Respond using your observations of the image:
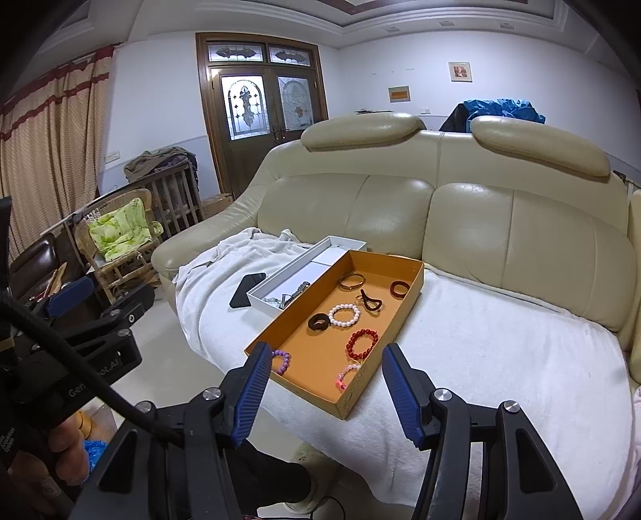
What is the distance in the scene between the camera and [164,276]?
0.874m

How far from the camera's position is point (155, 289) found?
1.601m

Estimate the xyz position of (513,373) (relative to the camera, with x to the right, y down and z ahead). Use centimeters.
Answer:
(32.3, 15.7, 30.4)

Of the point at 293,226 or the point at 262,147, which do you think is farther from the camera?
the point at 262,147

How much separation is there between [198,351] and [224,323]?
127 millimetres

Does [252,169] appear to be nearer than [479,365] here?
No

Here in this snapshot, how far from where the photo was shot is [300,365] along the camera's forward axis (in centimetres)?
42.6

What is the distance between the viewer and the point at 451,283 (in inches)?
21.78

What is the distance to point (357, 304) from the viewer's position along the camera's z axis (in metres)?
0.531

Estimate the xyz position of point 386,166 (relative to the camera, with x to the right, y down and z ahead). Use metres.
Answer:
(0.221, -0.409, 0.785)

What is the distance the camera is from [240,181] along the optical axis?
2.955m

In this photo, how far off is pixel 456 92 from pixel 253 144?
3164 millimetres

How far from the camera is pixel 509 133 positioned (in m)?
0.470

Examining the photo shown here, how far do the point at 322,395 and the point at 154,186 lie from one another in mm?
2076

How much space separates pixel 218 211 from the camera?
2.371 m

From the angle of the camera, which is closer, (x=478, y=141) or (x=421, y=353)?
(x=421, y=353)

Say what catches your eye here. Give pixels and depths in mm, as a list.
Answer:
- cream leather sofa [520,224]: 455 mm
- white towel [501,344]: 361 mm

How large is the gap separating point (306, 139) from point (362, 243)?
609mm
